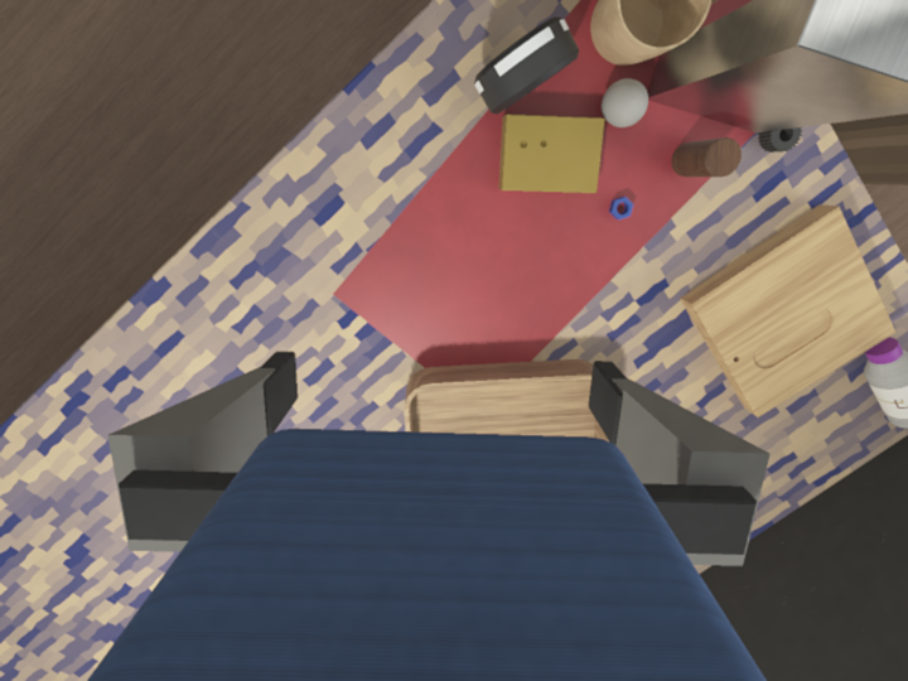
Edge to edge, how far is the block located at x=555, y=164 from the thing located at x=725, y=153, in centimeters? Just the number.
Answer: 7.8
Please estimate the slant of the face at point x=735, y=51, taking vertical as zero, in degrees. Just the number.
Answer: 0
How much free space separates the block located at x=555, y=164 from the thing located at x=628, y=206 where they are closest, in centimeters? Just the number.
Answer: 2.5
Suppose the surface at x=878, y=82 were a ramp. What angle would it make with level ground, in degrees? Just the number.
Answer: 90
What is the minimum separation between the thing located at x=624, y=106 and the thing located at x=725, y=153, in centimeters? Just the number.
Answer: 5.2
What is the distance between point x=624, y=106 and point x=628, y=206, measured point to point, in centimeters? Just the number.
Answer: 9.3
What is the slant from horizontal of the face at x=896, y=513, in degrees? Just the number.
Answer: 90
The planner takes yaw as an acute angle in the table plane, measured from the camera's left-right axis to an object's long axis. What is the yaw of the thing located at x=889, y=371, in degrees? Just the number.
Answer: 53
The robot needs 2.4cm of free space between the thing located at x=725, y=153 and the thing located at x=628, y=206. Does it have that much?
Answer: yep
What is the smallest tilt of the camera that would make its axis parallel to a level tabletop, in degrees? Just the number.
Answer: 72
